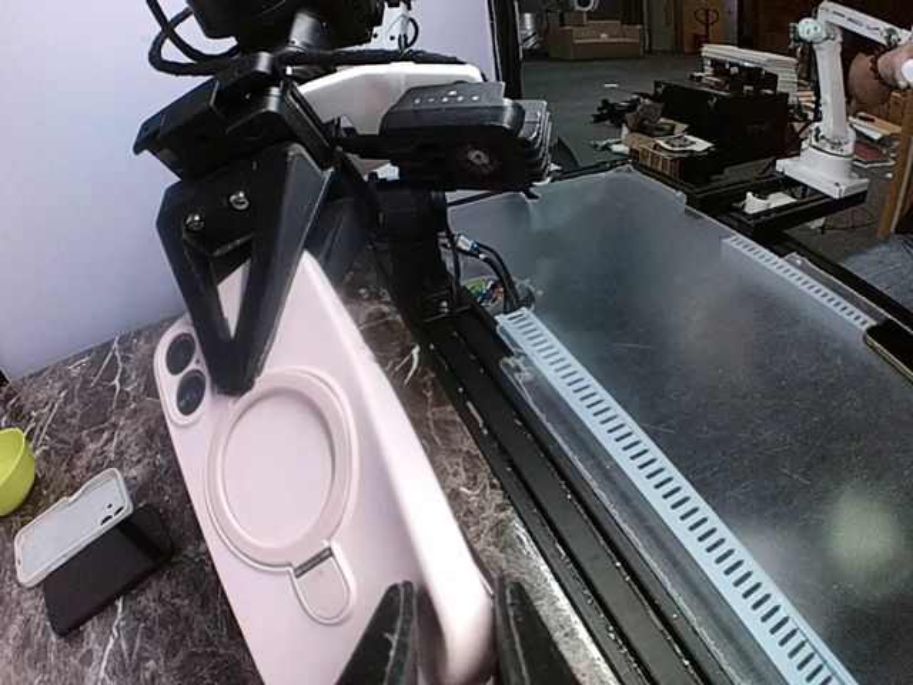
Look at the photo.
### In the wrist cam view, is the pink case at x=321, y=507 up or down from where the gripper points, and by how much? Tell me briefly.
Around 0.001 m up, I think.

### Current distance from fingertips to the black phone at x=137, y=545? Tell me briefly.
Looks like 0.380 m.

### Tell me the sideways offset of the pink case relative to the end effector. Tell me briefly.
For the pink case: 0.034 m left.

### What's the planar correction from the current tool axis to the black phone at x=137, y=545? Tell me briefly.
You'd move 0.266 m left and 0.208 m down.

